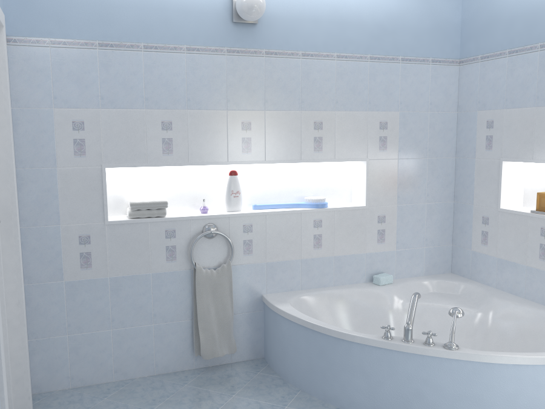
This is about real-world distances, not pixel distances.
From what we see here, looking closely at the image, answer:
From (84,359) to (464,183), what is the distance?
2.87 m

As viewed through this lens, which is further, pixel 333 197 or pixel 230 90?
pixel 333 197

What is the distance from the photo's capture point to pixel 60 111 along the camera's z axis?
3.04 m

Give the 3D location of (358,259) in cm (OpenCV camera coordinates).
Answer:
(62, 39, 384)

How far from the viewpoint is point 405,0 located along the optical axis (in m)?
3.73

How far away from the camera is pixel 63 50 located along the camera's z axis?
3007mm

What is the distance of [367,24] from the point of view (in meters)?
3.65

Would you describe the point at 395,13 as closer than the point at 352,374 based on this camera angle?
No

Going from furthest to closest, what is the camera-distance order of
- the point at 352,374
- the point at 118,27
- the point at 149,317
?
the point at 149,317 → the point at 118,27 → the point at 352,374

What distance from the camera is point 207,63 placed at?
10.8 feet

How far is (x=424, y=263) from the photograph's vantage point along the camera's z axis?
4047 millimetres

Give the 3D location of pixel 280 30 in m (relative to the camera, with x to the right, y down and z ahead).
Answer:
(0.05, -1.11, 3.44)

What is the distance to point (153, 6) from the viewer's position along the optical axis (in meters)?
3.15

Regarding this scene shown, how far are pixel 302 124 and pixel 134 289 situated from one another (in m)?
1.51

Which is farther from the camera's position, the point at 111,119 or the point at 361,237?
the point at 361,237

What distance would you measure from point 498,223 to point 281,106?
1.67 m

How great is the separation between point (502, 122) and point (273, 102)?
1533 millimetres

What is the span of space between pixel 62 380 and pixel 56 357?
154mm

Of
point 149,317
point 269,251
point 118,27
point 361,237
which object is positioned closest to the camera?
point 118,27

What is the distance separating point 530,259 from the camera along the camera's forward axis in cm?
342

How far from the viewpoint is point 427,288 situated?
3.93m

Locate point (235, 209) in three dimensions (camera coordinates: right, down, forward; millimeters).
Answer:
(-247, 36, 3553)

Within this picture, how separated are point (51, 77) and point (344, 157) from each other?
191 cm
